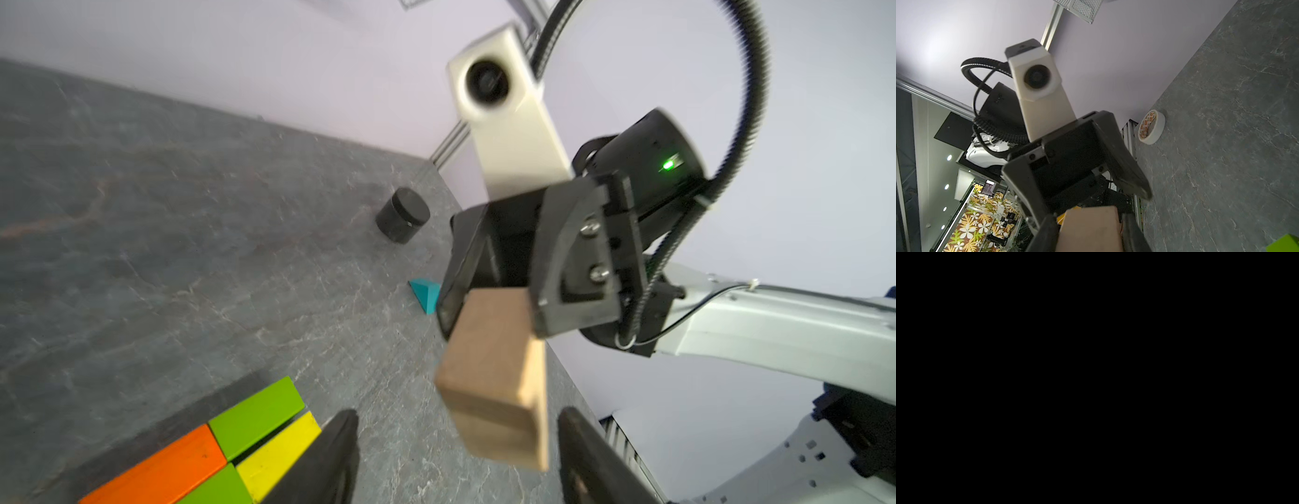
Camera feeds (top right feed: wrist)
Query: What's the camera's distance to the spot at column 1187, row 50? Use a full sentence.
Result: The spot at column 1187, row 50 has a depth from the camera of 59.3 centimeters.
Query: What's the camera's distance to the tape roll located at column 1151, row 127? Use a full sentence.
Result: The tape roll located at column 1151, row 127 has a depth from the camera of 58.6 centimeters.
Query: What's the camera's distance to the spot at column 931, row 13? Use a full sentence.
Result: The spot at column 931, row 13 has a depth from the camera of 58.7 centimeters.
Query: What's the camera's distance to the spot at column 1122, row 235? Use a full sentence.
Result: The spot at column 1122, row 235 has a depth from the camera of 8.8 centimeters.
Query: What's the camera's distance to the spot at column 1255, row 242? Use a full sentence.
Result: The spot at column 1255, row 242 has a depth from the camera of 27.2 centimeters.
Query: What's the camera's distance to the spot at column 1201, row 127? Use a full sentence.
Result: The spot at column 1201, row 127 has a depth from the camera of 42.9 centimeters.
